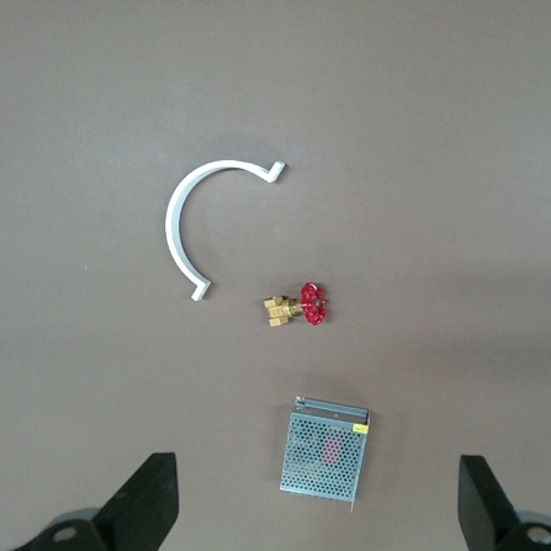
Would you say the red-handled brass valve at pixel 282,308 is left or right of the gripper?
Answer: left
In image space from the wrist cam, does the gripper go up or down toward the red-handled brass valve at pixel 282,308?
Answer: up
What depth would a depth sensor at the camera report for the red-handled brass valve at pixel 282,308? I need it in m.
Answer: about 0.589 metres
